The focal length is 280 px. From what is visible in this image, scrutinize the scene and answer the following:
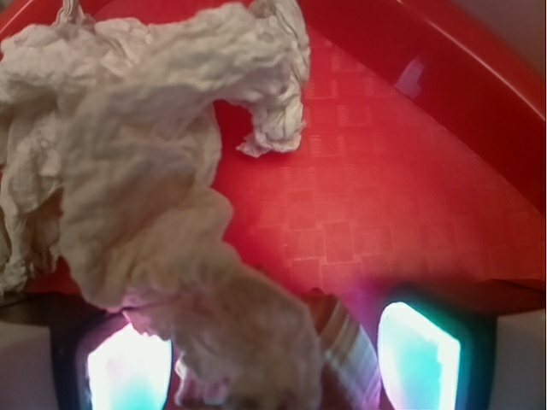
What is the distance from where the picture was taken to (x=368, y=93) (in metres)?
0.101

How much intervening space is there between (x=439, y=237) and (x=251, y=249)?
0.209ft

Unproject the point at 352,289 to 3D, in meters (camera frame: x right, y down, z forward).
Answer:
(0.030, 0.026, 0.089)

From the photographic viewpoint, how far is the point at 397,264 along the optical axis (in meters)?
0.091

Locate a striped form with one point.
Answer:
(342, 349)

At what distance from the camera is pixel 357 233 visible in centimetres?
9.3

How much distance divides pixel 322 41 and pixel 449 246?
0.284ft

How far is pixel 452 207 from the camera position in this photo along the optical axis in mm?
95

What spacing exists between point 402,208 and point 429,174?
1.6 cm

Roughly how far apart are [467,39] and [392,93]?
0.028m

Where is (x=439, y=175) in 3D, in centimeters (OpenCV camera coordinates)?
(6.3, -1.2, 9.6)

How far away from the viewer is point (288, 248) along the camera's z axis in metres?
0.092

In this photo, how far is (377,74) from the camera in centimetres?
10.2

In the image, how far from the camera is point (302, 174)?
0.313 feet

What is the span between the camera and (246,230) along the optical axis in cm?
9.2
